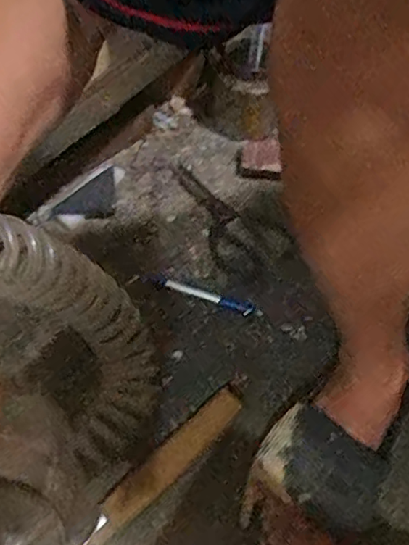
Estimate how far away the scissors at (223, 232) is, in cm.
72.0
